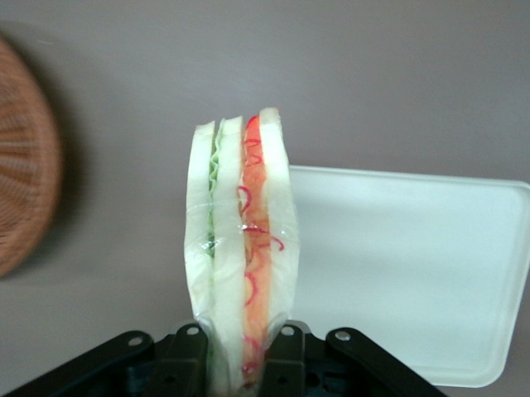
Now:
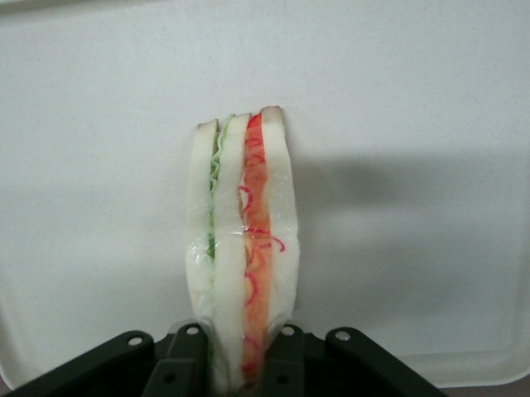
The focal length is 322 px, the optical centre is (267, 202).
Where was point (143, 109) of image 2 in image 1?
[333, 220]
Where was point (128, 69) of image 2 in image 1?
[333, 200]
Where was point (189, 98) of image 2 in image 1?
[358, 219]
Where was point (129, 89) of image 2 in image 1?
[330, 209]
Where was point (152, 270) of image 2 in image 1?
[309, 300]
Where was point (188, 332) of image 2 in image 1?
on the gripper
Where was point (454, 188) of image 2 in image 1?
[470, 283]
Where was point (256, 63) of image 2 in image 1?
[394, 210]
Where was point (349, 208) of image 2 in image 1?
[420, 284]
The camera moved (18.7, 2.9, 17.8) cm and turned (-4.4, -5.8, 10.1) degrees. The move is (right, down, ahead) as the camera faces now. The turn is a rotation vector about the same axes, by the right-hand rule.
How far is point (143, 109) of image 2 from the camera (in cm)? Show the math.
In image 1: (333, 220)
Lens distortion: small
Without the rotation = (333, 220) rotated by (4.4, 5.8, -10.1) degrees = (368, 180)
Disparity in x = 368 - 143 = 225 px
Pixels from centre = 368 - 267 = 101 px
Depth = (focal length × move right - pixels from centre × move ahead) / disparity = (322 × 18.7 - 101 × 17.8) / 225 = (6021.4 - 1797.8) / 225 = 4223.6 / 225 = 18.8 cm
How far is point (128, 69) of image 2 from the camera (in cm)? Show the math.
In image 1: (333, 200)
Lens distortion: small
Without the rotation = (333, 200) rotated by (4.4, 5.8, -10.1) degrees = (364, 160)
Disparity in x = 364 - 128 = 236 px
Pixels from centre = 364 - 267 = 97 px
Depth = (focal length × move right - pixels from centre × move ahead) / disparity = (322 × 18.7 - 97 × 17.8) / 236 = (6021.4 - 1726.6) / 236 = 4294.8 / 236 = 18.2 cm
